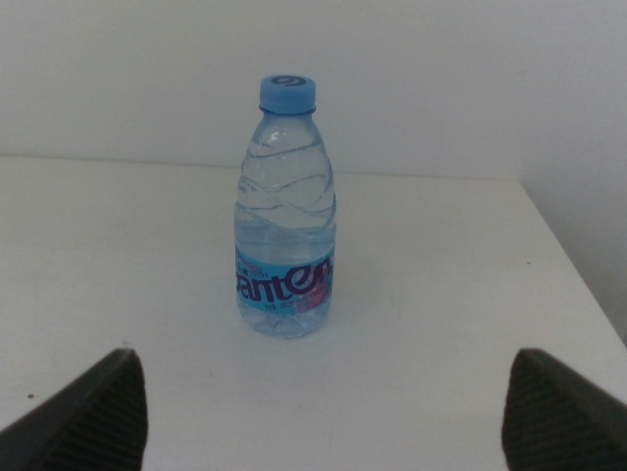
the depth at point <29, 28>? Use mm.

576

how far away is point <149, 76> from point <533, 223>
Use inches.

15.9

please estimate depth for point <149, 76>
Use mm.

599

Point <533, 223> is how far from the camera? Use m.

0.566

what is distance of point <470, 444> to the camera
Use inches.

12.8

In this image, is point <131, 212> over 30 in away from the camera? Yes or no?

No.

